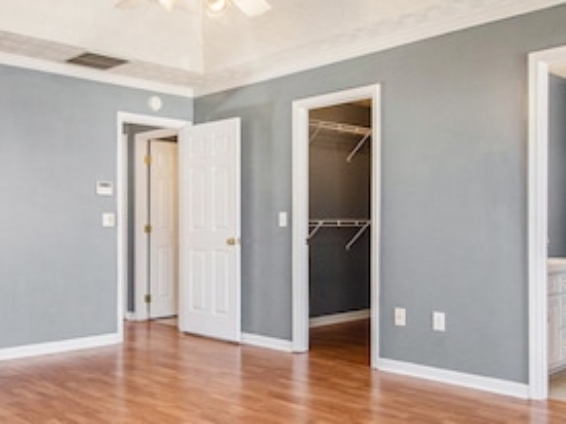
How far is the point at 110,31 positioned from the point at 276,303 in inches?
106

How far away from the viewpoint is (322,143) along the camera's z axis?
7163mm

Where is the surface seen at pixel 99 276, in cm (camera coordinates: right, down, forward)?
(-167, 59, 551)

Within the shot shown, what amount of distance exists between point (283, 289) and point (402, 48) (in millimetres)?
2195

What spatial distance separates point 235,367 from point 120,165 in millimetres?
2174

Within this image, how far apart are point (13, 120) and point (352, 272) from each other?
417 centimetres

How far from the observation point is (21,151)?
16.4 feet

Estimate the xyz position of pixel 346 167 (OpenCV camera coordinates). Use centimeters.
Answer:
(68, -49, 746)

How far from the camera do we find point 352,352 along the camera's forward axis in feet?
18.0

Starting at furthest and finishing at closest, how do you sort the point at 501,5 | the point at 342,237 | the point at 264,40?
the point at 342,237
the point at 264,40
the point at 501,5

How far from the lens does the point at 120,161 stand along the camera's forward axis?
18.7ft

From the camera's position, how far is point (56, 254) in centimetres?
520

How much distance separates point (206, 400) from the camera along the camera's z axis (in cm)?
386

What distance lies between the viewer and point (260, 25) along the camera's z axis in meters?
5.17

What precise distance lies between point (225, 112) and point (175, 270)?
230 cm

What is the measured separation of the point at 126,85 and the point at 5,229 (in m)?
1.79

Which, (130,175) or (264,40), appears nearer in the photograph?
(264,40)

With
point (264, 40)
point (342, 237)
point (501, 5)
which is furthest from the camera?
point (342, 237)

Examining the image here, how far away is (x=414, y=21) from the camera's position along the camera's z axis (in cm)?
461

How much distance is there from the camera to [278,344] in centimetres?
560

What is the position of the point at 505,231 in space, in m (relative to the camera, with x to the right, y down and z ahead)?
(1.41, 0.14, 4.36)

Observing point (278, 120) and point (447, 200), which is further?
point (278, 120)

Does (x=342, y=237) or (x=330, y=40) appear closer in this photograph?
(x=330, y=40)
